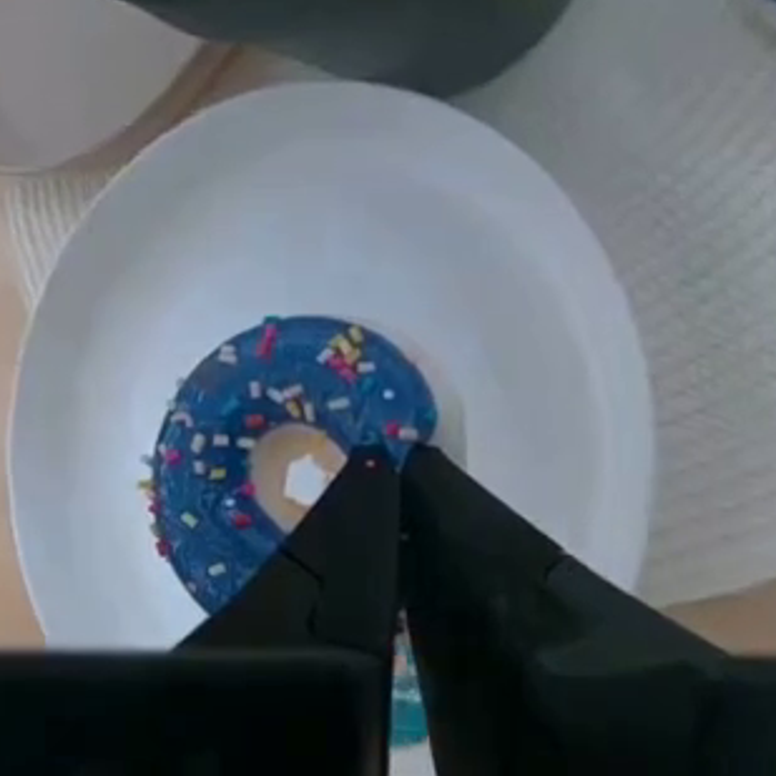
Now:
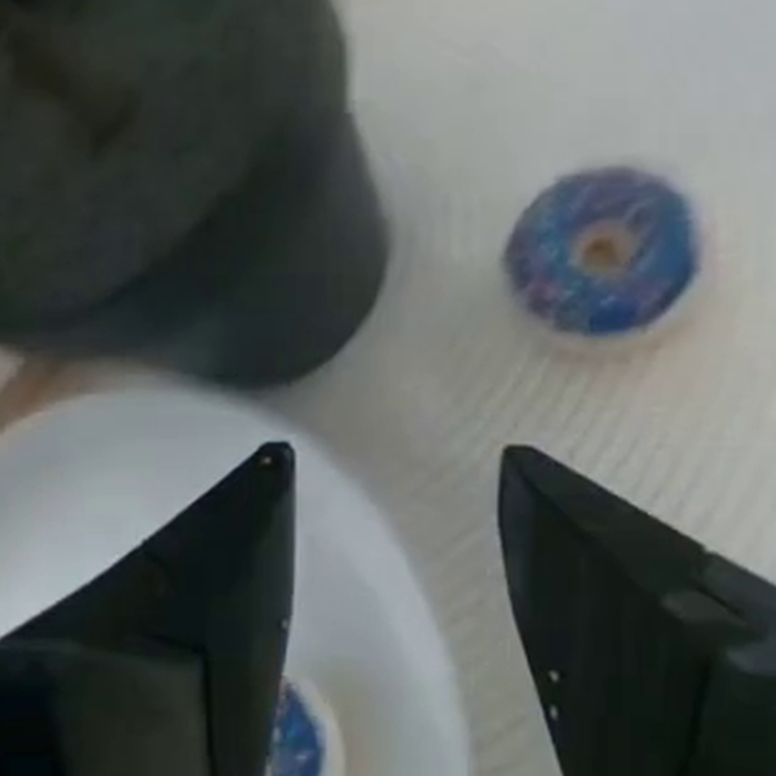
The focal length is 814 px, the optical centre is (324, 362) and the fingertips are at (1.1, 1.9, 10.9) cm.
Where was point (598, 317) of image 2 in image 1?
out of view
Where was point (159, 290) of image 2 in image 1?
out of view
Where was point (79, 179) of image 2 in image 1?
out of view
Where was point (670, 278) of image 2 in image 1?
out of view
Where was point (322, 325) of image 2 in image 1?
[514, 16]
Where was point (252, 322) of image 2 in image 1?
[443, 4]
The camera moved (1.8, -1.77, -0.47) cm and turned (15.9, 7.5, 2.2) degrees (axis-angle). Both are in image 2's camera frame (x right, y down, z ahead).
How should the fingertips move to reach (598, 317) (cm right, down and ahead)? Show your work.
Same point in image 1: out of view, so can't triangulate
Depth by eye ≈ 19.8 cm
Right of the camera = (x - centre x) × depth / focal length = (598 - 324) × 19.8 / 814 = 6.7 cm
Down from the camera = (y - centre y) × depth / focal length = (317 - 362) × 19.8 / 814 = -1.1 cm
From the fingertips = (right, down, depth) - fingertips = (6.7, -1.1, 19.8) - (1.1, 1.9, 10.9) = (5.6, -3.0, 8.9) cm
Between the fingers? no
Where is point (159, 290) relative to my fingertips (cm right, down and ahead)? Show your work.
Same point in image 1: out of view, so can't triangulate
Depth by eye ≈ 15.9 cm
Right of the camera = (x - centre x) × depth / focal length = (159 - 324) × 15.9 / 814 = -3.2 cm
Down from the camera = (y - centre y) × depth / focal length = (290 - 362) × 15.9 / 814 = -1.4 cm
From the fingertips = (right, down, depth) - fingertips = (-3.2, -1.4, 15.9) - (1.1, 1.9, 10.9) = (-4.3, -3.3, 5.0) cm
Between the fingers? no
